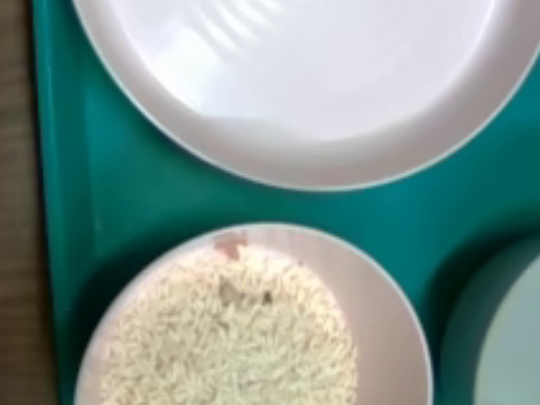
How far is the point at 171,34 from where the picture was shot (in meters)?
0.292

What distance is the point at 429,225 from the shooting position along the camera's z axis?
0.335 metres

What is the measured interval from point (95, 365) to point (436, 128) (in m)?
0.154

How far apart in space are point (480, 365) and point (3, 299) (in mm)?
177

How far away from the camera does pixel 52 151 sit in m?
0.279

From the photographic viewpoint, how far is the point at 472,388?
0.318m

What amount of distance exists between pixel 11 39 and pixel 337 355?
163 millimetres

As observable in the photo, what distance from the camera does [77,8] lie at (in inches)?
10.49

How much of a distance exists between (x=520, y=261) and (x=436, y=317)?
40 mm

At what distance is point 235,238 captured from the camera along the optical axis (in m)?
0.292

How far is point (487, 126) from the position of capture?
0.339m

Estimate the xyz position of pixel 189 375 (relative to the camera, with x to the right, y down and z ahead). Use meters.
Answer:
(-0.029, 0.062, 0.294)

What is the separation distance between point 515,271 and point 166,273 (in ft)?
0.434

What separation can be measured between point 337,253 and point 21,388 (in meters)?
0.123

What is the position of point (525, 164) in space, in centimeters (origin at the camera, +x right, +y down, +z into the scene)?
(10.3, -1.6, 34.6)

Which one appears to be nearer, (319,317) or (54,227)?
(54,227)

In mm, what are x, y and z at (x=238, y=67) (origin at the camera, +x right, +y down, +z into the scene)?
(-12, -49, 301)

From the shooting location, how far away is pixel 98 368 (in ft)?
0.918

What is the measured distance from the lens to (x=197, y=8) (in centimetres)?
29.5
